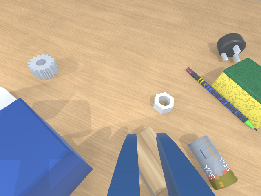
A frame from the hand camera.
So how far away from us is the spot at (47, 43) in this picture?
[1] 10.9 inches [2] 7.1 inches

1

Depth check: which is nearer the camera, the charger at pixel (230, 46) or the gear at pixel (44, 69)?
[1] the gear [2] the charger

1

Give the depth of the battery at pixel (212, 163) relative to the camera.
[1] 12.0 inches [2] 6.0 inches [3] 3.0 inches

2

Which is the closer of the two, the block at pixel (150, 161) or the nut at pixel (165, 99)?
[1] the block [2] the nut

1

Is the distance from the camera to the spot at (254, 101) smaller than the distance from the camera to the spot at (87, 56)?
[1] No [2] Yes

2

What's the 3D distance the gear at pixel (44, 69) to the nut at pixel (165, 99)?
[1] 4.2 inches [2] 7.2 inches

2

Depth estimate for the sponge at pixel (242, 89), please.
[1] 7.8 inches [2] 12.6 inches

1

